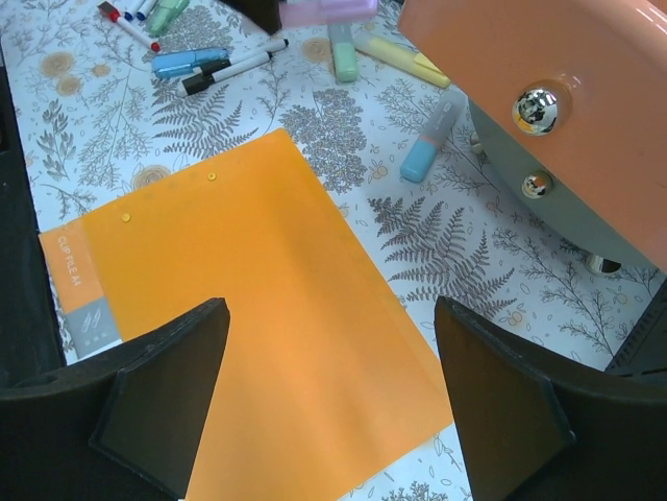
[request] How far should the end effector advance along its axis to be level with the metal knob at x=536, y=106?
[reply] 3.0 in.
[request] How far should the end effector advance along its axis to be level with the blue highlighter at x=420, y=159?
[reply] 9.3 in.
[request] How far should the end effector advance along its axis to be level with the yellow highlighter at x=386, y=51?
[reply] 14.9 in.
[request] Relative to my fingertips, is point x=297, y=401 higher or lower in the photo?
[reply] Lower.
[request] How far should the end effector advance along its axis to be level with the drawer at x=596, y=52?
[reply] 2.9 in.
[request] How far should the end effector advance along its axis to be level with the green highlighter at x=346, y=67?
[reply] 13.7 in.
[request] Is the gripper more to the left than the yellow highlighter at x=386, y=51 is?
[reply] Yes.
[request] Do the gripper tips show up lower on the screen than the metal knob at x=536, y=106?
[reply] Yes.
